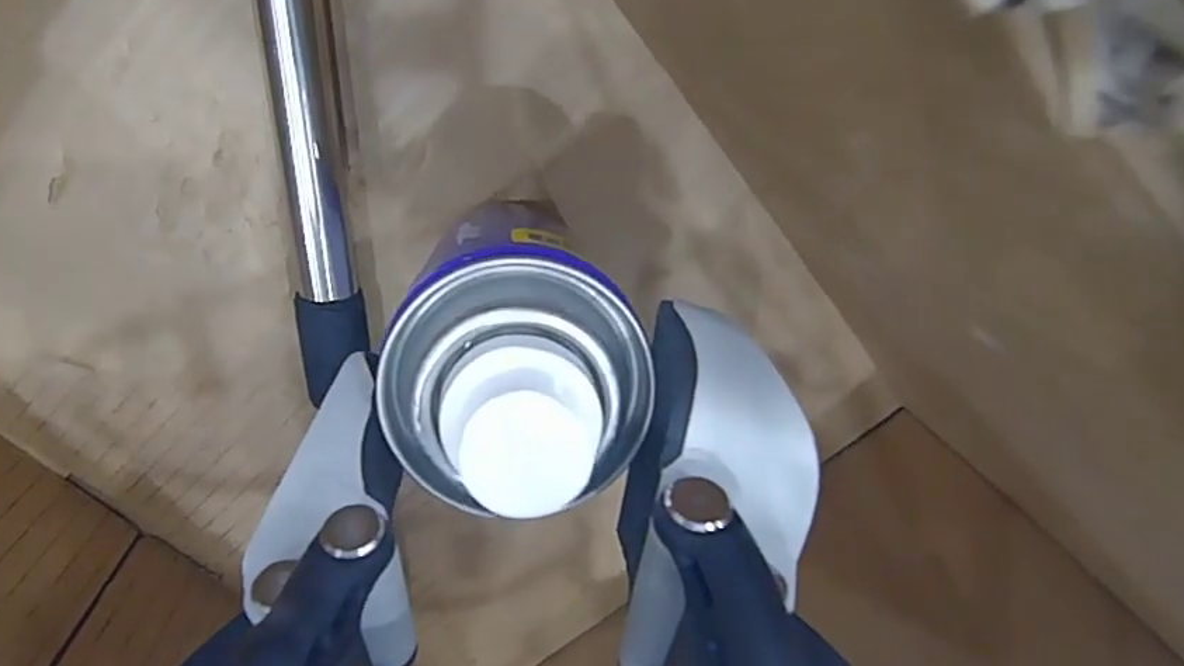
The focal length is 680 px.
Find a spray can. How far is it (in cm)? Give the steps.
Pixel: (511, 361)
Endpoints: (401, 464), (614, 285)
Size in the image = √((614 - 401)² + (464 - 285)²) = 278 px
Real size ≈ 4.0 cm
Depth = focal length · real size / size in the image = 680 · 4.0 / 278 = 9.8 cm
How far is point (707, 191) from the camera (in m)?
0.19
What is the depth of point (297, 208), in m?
0.17
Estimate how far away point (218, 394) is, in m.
0.21
